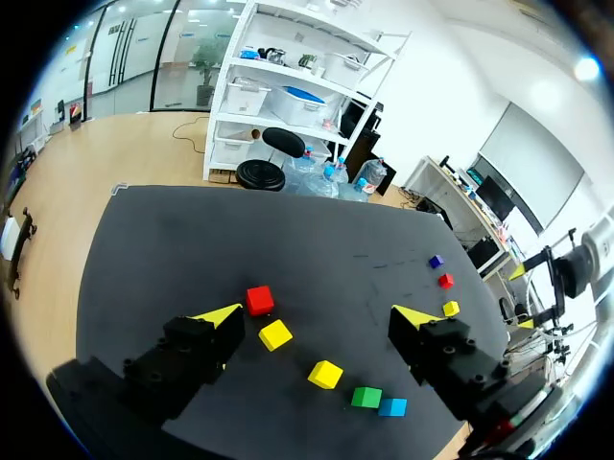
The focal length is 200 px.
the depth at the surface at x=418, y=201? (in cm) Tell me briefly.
285 cm.
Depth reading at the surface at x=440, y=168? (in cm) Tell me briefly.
Estimated at 217 cm.
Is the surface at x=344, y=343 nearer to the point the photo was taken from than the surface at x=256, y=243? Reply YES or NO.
YES
